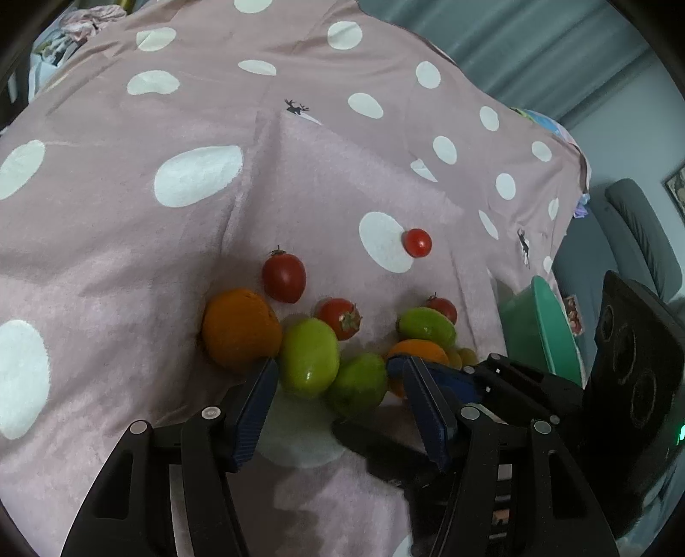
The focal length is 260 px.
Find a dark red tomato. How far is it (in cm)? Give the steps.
Location: (284, 277)
Opposite edges: (273, 298), (294, 255)
Apparent span = √((294 - 273)² + (298 - 255)²) = 48 px
True span ≈ 3.0 cm
Distance = focal length · true span / apparent span = 260 · 3.0 / 48 = 16.2 cm
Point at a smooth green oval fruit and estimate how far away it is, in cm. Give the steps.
Location: (310, 358)
Opposite edges: (309, 318), (309, 398)
Apparent span = 398 - 318 = 80 px
True span ≈ 4.3 cm
Distance = focal length · true span / apparent span = 260 · 4.3 / 80 = 14.0 cm
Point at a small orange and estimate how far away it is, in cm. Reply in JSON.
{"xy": [241, 329], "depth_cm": 11.3}
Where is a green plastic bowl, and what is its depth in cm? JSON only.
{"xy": [538, 337], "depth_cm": 20.0}
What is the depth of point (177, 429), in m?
0.065
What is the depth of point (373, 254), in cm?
23.7
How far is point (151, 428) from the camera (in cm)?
6.1
